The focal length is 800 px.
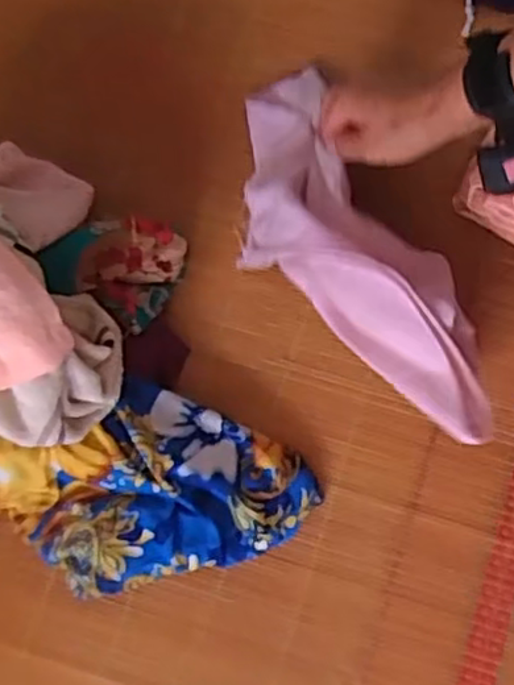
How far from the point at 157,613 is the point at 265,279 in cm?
26.7

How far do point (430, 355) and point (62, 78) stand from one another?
1.301 ft

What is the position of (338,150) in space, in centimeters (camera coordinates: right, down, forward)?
(6.1, -14.3, 57.5)

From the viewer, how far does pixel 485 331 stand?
63.0cm

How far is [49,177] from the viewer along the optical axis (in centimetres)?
63.3

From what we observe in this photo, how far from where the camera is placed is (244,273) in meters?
0.662

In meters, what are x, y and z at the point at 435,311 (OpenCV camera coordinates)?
(0.130, -0.024, 0.564)

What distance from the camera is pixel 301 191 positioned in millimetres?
587

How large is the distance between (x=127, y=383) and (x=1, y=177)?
0.186 meters

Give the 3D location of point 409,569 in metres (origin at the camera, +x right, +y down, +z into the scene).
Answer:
(0.119, 0.170, 0.621)

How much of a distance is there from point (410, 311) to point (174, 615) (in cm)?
29.4

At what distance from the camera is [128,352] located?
0.624 meters

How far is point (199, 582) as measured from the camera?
2.108 feet

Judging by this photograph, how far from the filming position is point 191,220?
672 mm

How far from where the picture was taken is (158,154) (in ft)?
2.213

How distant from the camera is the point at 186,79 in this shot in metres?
0.682
